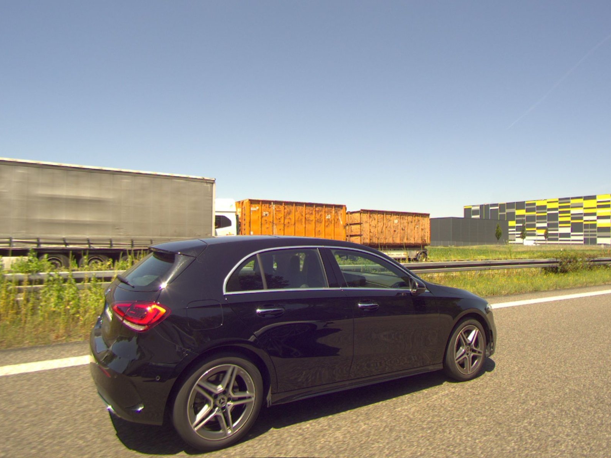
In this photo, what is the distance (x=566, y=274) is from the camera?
44.5 ft

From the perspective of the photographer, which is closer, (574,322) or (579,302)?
(574,322)

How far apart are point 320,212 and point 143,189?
12.0 metres

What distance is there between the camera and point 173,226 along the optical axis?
49.3 ft

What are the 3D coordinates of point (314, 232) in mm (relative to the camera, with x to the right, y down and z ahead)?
(537, 200, 23751)

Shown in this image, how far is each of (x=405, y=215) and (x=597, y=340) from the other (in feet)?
76.1

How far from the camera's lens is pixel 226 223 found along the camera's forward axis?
16.3m

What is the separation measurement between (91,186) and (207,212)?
447cm

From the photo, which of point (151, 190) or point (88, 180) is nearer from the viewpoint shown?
point (88, 180)

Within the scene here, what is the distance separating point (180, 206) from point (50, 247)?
15.6 ft

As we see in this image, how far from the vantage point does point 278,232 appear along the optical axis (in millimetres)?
22326

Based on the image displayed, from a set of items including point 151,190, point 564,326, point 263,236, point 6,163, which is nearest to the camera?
point 564,326

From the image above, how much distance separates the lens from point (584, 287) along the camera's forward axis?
11607 millimetres

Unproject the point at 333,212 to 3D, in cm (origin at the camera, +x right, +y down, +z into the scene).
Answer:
(177, -101, 2455)

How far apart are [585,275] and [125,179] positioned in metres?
17.4

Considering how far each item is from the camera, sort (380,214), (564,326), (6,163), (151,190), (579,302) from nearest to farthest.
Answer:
(564,326), (579,302), (6,163), (151,190), (380,214)

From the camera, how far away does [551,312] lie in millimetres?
7734

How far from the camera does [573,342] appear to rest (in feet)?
18.2

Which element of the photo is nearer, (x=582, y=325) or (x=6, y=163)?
(x=582, y=325)

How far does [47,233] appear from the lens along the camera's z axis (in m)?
12.6

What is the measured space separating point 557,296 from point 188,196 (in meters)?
12.9

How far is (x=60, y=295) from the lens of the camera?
9.49 ft

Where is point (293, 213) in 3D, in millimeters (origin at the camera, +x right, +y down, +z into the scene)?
(-728, -882, 22882)
